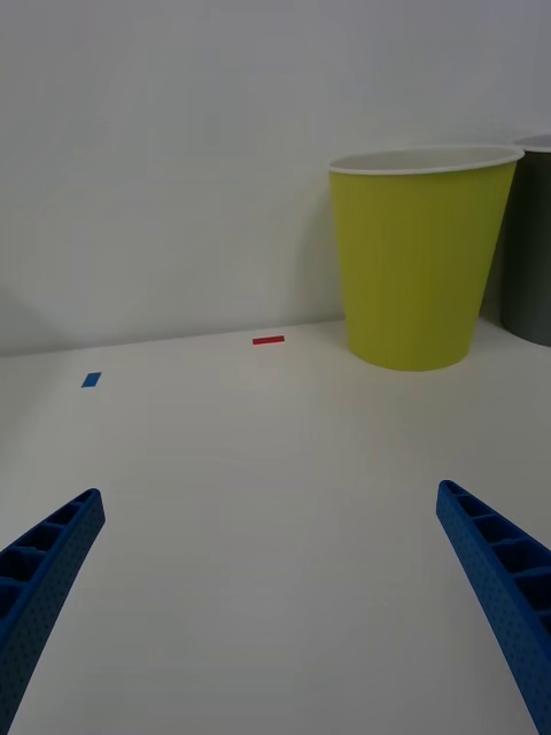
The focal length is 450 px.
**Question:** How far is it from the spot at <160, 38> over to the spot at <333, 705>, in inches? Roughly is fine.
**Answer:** 25in

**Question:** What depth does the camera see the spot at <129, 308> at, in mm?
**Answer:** 655mm

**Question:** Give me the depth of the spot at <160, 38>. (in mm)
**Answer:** 509mm

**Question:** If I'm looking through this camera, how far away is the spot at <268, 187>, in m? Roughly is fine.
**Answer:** 0.59m

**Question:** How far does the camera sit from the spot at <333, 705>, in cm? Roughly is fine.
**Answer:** 24cm

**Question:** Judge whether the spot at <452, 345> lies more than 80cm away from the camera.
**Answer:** No

